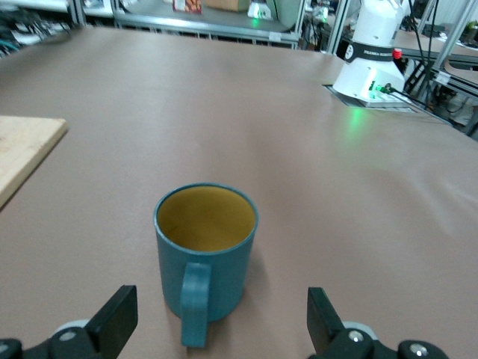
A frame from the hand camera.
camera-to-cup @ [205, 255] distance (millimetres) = 196
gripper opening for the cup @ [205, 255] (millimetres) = 74
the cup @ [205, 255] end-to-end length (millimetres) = 119
